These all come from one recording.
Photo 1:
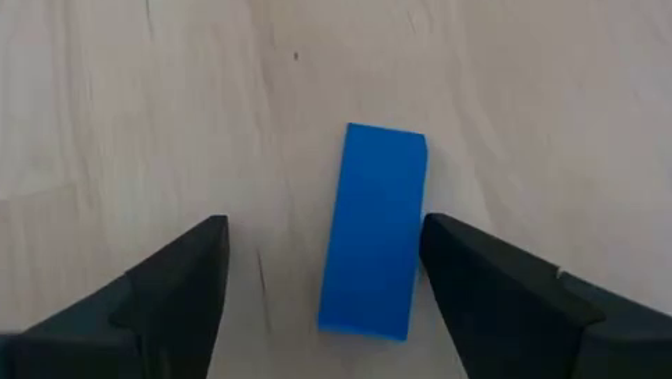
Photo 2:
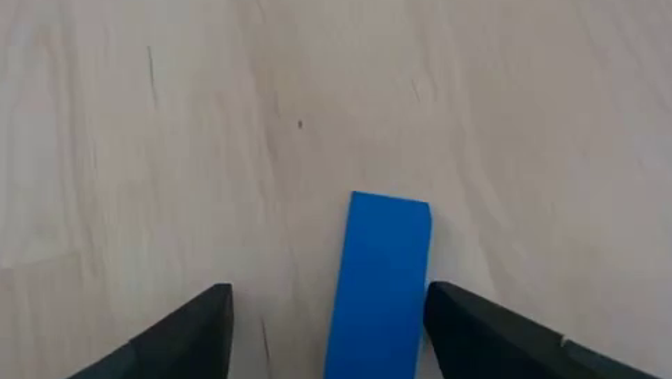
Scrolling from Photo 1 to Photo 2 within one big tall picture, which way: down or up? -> up
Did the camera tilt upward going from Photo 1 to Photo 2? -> yes
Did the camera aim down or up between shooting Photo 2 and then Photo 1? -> down
